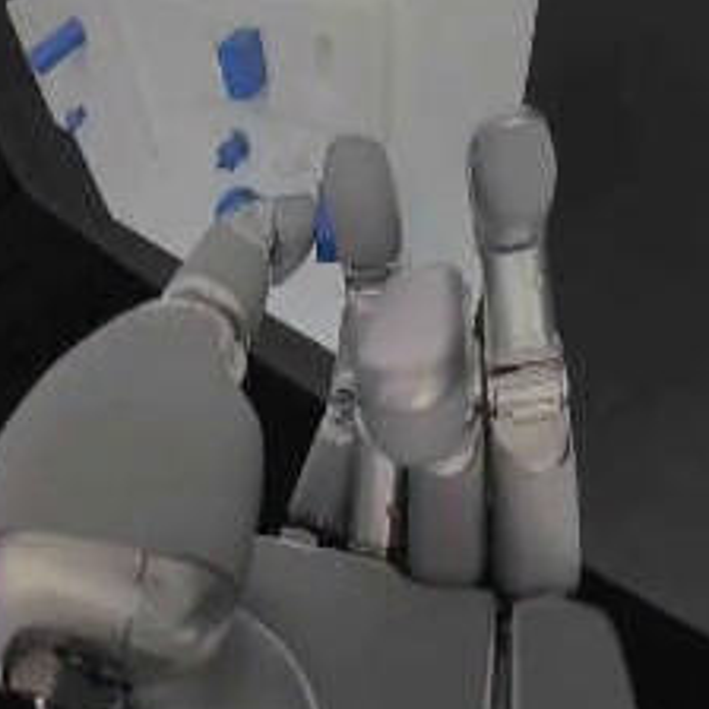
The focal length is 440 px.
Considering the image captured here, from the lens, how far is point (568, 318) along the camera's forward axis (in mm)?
192

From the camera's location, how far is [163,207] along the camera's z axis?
321mm

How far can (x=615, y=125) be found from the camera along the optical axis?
0.407ft

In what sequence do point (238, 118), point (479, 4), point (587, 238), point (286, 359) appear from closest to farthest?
point (479, 4)
point (587, 238)
point (238, 118)
point (286, 359)

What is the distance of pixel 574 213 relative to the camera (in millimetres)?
156

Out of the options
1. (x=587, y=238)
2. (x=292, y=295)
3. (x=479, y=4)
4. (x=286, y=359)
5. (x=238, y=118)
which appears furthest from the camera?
(x=286, y=359)

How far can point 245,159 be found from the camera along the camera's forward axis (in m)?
0.226

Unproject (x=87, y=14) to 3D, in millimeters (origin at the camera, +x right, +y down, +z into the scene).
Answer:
(-158, -168, 190)

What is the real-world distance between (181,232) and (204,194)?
0.070 m

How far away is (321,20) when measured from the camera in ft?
0.464

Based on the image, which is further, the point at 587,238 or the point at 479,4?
the point at 587,238

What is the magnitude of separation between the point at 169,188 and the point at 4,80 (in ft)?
1.084

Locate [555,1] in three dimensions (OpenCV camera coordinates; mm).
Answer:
(68, -84, 109)

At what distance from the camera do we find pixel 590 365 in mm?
200

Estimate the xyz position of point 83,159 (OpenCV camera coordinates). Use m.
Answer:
(-0.281, -0.163, 0.366)

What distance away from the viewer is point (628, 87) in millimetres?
114

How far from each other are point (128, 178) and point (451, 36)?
0.997 feet

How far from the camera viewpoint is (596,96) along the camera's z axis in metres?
0.122

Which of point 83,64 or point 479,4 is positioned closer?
point 479,4

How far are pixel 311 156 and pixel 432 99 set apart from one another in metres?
0.068

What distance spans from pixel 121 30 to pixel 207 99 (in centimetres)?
7.2

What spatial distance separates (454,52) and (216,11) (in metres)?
0.108

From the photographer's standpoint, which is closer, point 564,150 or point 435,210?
point 564,150
